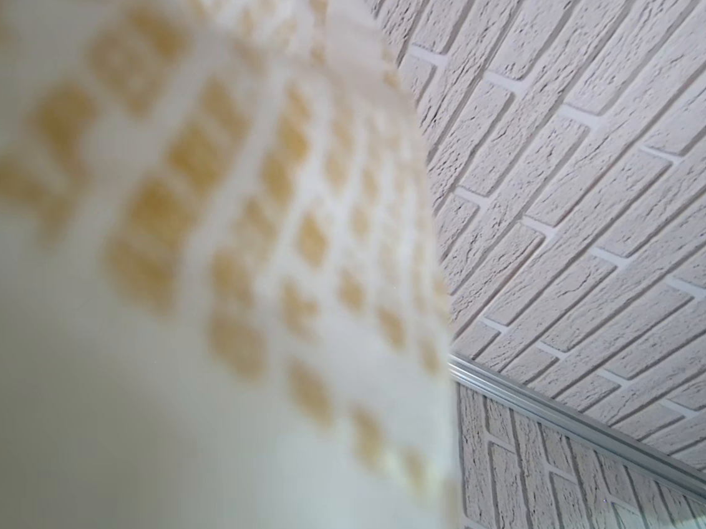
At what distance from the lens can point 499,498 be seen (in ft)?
2.248

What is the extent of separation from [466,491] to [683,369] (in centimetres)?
35.4

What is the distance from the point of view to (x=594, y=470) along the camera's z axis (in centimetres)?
79.2

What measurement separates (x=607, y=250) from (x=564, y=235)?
0.053 meters

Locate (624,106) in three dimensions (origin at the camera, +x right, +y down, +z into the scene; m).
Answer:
(0.293, -0.171, 0.562)

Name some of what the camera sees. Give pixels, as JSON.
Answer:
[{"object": "blurred bag", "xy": [112, 184]}]

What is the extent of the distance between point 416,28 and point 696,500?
0.783m

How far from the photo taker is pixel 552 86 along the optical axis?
0.558 meters

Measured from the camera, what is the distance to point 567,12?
515 millimetres

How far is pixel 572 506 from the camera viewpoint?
2.380 ft

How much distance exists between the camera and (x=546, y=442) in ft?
2.603

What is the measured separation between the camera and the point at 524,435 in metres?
0.788

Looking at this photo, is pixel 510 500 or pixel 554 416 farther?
pixel 554 416

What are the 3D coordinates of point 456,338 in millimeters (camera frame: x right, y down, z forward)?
(162, 116, 811)

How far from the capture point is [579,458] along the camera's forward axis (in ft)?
2.615

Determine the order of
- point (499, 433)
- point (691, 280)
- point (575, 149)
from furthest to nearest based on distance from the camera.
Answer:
point (499, 433)
point (691, 280)
point (575, 149)

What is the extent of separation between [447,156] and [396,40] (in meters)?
0.161
